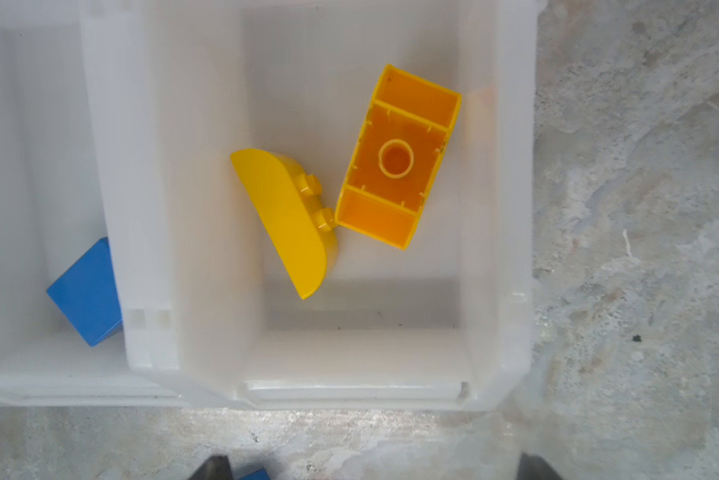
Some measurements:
### Using only one horizontal arrow key, which one, right or left, walks a crosshair from the yellow lego at (413, 108) onto the blue cube at (85, 296)?
left

### Making a two-panel strip of the blue cube at (85, 296) and the yellow lego at (413, 108) arranged as they are in the photo, which panel goes on the right, the blue cube at (85, 296) or the yellow lego at (413, 108)?
the yellow lego

### Which is nearer to bumping into the top border of the picture: the yellow lego at (413, 108) or the blue cube at (85, 296)?
the yellow lego

